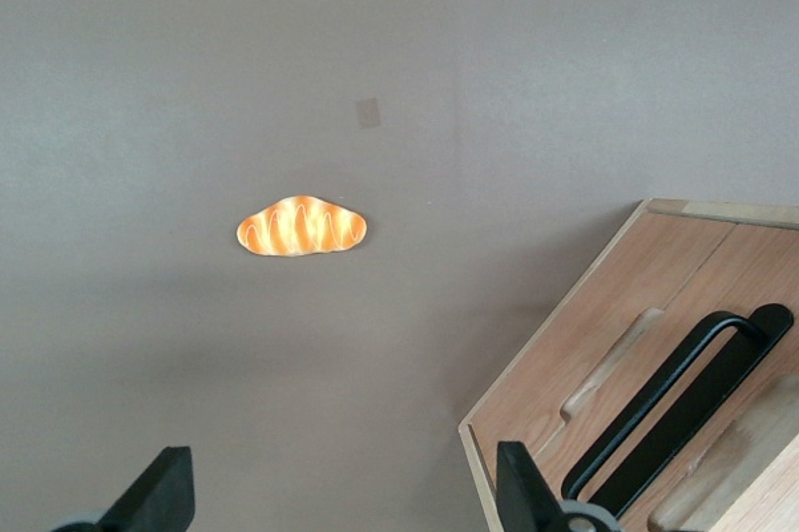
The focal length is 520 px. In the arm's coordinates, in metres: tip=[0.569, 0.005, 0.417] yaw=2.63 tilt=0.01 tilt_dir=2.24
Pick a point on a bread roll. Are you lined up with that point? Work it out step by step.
Bread roll: at (302, 225)
Where the gripper would land: (365, 247)
Gap right in the image ≈ -0.065 m
Gap up in the image ≈ 0.029 m
Image right, in the arm's axes = (cos(yaw), sin(yaw)) = (cos(2.63), sin(2.63)) = (-0.872, 0.490)
Image up, in the arm's axes = (-sin(yaw), cos(yaw)) = (-0.490, -0.872)
Move = gap right × image right + gap up × image up = -0.065 × (-0.872, 0.490) + 0.029 × (-0.490, -0.872) = (0.042, -0.057) m
Target = tip + move = (0.569, 0.005) + (0.042, -0.057) = (0.611, -0.052) m
Distance to move = √(0.042² + (-0.057)²) = 0.071 m
Lined up (within 0.02 m)? 0.071 ≥ 0.02, so no
